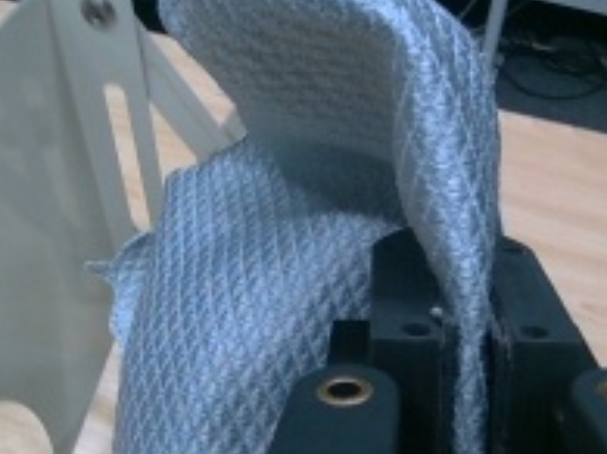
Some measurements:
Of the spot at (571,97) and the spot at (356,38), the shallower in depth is the spot at (356,38).
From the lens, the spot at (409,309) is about 8cm away.
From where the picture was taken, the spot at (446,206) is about 9cm away.
